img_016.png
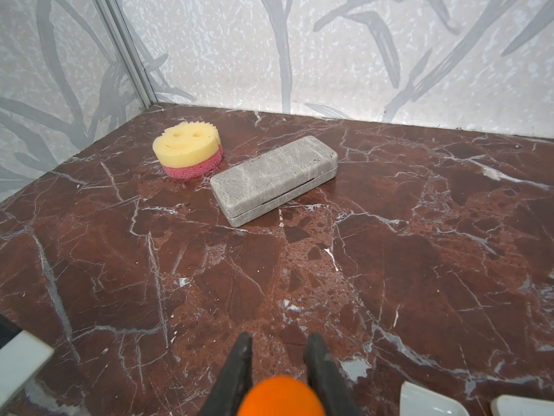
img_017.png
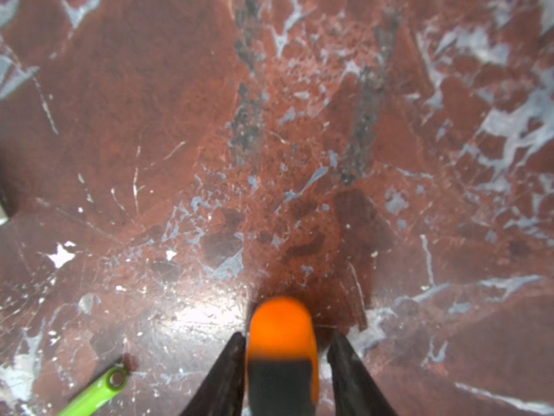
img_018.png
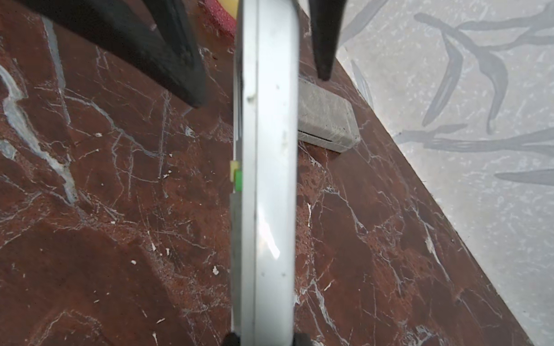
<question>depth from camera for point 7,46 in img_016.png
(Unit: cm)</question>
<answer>About 39.9cm.</answer>
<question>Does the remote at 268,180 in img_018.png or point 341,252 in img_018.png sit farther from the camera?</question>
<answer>Point 341,252 in img_018.png.</answer>
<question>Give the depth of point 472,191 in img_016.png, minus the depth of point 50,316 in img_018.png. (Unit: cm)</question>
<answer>10.9cm.</answer>
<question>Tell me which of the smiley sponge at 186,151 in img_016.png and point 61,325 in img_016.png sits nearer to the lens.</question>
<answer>Point 61,325 in img_016.png.</answer>
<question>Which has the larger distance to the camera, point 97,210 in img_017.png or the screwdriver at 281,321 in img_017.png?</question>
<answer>Point 97,210 in img_017.png.</answer>
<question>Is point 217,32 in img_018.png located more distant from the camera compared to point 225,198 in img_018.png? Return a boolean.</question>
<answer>True</answer>
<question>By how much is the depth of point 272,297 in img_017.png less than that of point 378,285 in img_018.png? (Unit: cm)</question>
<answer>27.0cm.</answer>
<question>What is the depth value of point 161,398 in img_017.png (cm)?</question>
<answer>About 11.5cm.</answer>
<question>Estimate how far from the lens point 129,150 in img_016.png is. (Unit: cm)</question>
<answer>About 43.7cm.</answer>
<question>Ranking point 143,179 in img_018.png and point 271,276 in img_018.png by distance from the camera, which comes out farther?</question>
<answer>Point 143,179 in img_018.png.</answer>
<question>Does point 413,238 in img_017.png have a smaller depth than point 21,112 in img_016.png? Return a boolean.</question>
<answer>True</answer>
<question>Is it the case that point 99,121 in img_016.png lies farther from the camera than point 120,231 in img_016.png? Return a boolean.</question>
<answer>True</answer>
